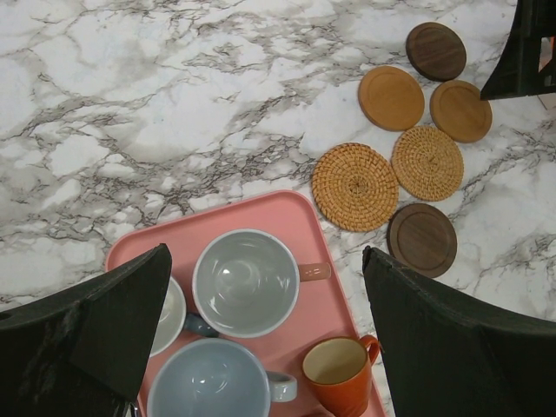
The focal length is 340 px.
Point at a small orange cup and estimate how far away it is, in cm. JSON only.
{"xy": [339, 362], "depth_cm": 32.7}
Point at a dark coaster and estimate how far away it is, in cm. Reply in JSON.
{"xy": [437, 54], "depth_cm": 46.3}
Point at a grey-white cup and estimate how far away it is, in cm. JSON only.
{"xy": [213, 378], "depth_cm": 29.5}
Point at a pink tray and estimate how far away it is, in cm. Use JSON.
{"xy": [282, 213], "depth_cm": 37.8}
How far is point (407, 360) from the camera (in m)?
0.100
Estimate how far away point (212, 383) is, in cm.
29.6
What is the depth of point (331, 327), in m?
0.361
